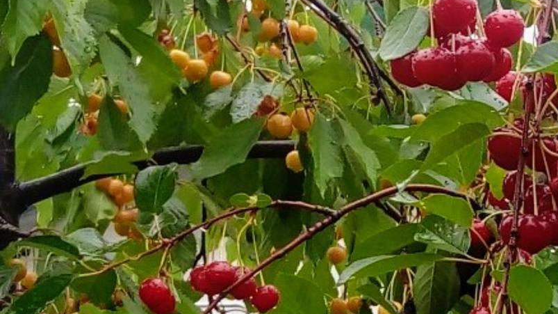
If you measured from the camera, would the cluster of red cherries at (210, 286) or the ripe red cherry at (454, 12) be closer?
[A] the cluster of red cherries
[B] the ripe red cherry
[B] the ripe red cherry

Work out how far the light green leaf at (129, 87) is from the camera's viewpoint.
[A] 82.1 centimetres
[B] 20.8 centimetres
[C] 41.3 centimetres
[D] 163.4 centimetres
[A] 82.1 centimetres

how long is the thing, the cluster of red cherries at (210, 286)
[A] 7.4 centimetres
[B] 3.4 centimetres
[A] 7.4 centimetres

